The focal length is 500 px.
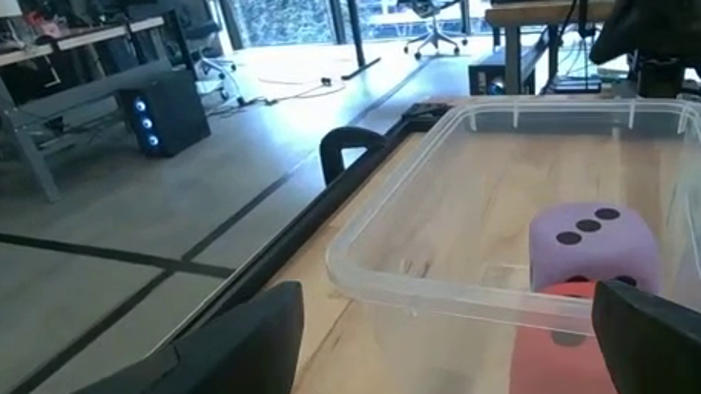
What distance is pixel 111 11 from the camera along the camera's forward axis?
387.1 centimetres

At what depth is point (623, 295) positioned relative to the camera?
90 millimetres

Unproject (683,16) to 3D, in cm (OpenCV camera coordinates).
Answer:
(27.2, -14.9, 37.9)

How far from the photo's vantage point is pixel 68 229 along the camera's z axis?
113.30 inches

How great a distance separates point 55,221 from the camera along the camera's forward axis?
3.019m

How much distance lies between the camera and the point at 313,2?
17.554 ft

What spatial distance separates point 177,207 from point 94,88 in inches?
50.35

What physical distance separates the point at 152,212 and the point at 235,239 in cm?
73.9

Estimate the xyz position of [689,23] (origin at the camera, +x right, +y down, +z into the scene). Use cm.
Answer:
(27.9, -14.4, 38.1)

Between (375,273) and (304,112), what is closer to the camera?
(375,273)

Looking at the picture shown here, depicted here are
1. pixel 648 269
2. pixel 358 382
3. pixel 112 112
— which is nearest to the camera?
pixel 648 269

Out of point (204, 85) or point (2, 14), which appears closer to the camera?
point (2, 14)

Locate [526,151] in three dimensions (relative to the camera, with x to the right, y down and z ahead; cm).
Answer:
(14.8, -3.9, 40.4)

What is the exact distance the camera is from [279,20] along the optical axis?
5576 mm

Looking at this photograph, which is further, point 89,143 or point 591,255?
point 89,143

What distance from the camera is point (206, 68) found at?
17.013 feet

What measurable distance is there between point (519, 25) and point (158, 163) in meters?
2.669

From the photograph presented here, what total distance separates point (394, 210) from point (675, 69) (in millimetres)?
519

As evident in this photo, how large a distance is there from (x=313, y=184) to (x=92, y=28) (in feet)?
6.481

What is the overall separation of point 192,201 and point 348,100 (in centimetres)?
181.8

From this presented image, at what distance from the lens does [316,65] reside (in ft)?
17.146

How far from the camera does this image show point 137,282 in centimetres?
223.2

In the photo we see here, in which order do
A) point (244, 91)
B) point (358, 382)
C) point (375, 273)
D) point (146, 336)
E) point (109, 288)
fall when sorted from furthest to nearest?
point (244, 91), point (109, 288), point (146, 336), point (358, 382), point (375, 273)
